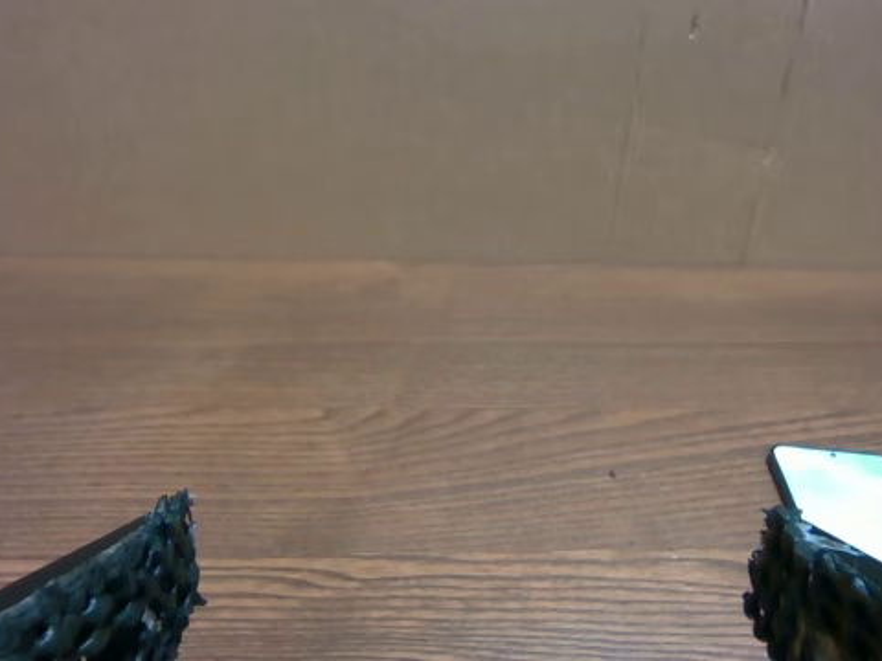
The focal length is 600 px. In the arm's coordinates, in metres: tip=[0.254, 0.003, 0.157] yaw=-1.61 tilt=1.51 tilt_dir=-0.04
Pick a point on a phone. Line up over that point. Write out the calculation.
Phone: at (868, 524)
Going straight down, the gripper lands: below the picture
Error right in the picture ≈ 0.213 m
Error up in the picture ≈ 0.158 m
Picture right, in the arm's axes = (cos(yaw), sin(yaw)) = (cos(-1.61), sin(-1.61)) = (-0.039, -0.999)
Picture up, in the arm's axes = (-sin(yaw), cos(yaw)) = (0.999, -0.039)
Move = error right * picture right + error up * picture up = 0.213 * (-0.039, -0.999) + 0.158 * (0.999, -0.039) = (0.150, -0.219) m
Goal = tip + move = (0.254, 0.003) + (0.150, -0.219) = (0.404, -0.216) m
Length of the move = sqrt(0.150^2 + (-0.219)^2) = 0.265 m
Lined up to begin with (within 0.02 m)? 0.265 >= 0.02, so no
